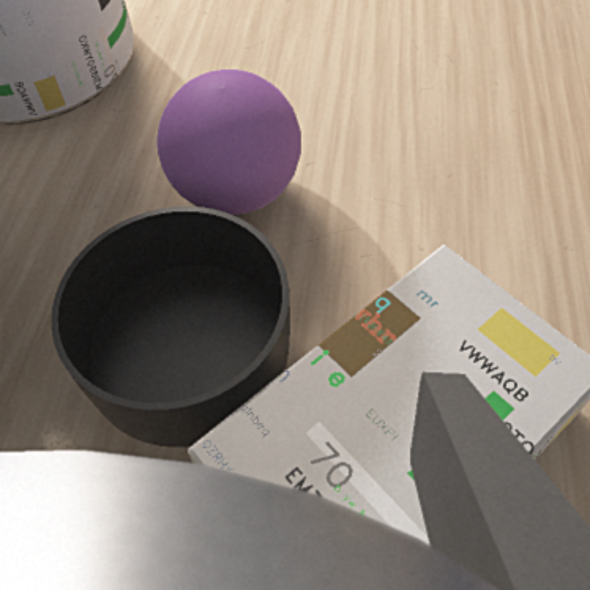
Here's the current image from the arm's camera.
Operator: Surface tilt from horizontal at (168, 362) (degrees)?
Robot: 0 deg
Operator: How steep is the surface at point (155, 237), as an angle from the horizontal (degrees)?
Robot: 88 deg
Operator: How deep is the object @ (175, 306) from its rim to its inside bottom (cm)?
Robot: 2.2 cm
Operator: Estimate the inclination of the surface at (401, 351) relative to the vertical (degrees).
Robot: 90 deg
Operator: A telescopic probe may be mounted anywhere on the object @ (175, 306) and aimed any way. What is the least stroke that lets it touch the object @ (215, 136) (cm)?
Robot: 0.7 cm
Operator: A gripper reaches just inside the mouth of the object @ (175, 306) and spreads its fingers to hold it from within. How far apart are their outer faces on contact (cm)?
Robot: 5.0 cm
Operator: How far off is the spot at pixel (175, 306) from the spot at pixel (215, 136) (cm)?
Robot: 4.5 cm
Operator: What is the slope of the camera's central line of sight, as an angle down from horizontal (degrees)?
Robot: 57 deg
